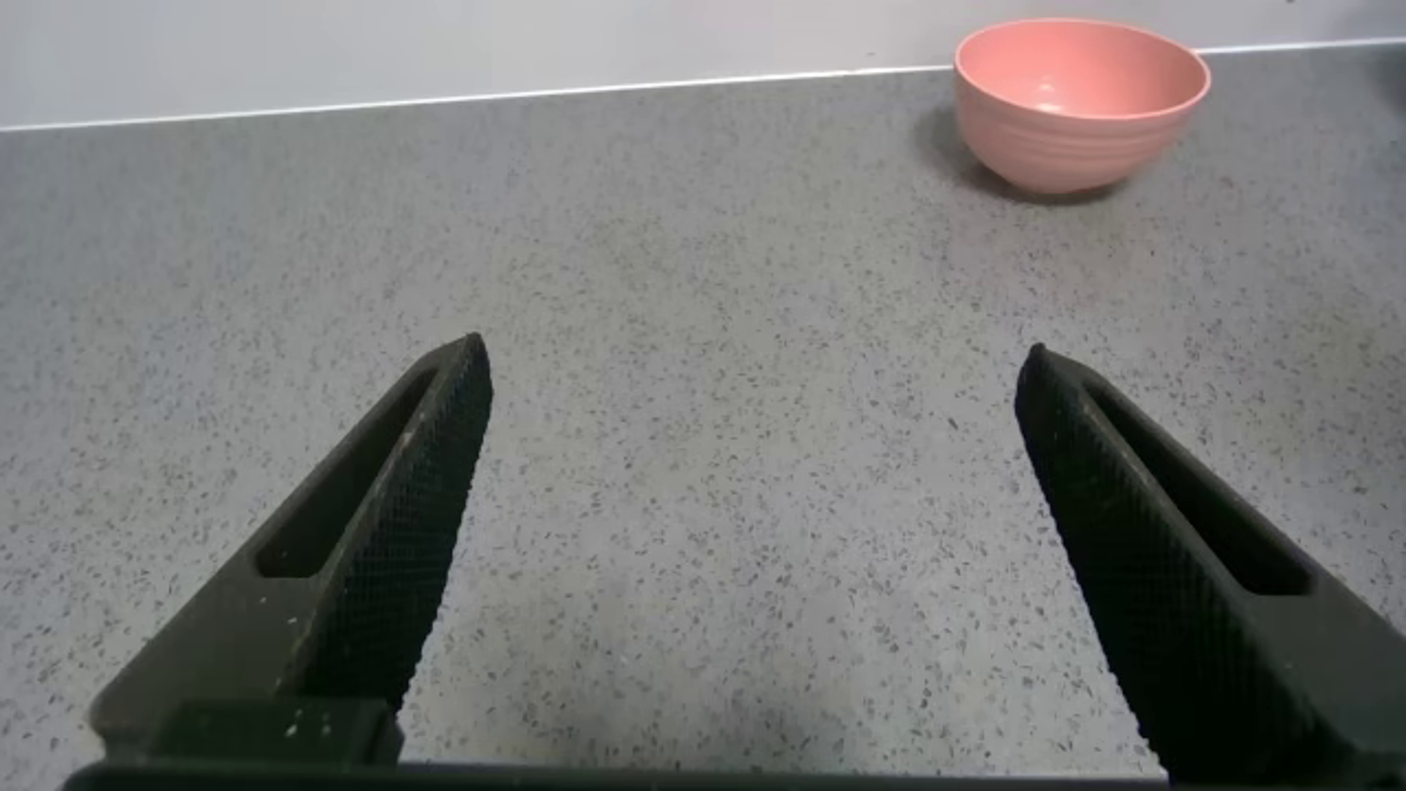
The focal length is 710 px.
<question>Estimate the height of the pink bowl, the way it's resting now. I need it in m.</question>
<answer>0.06m</answer>
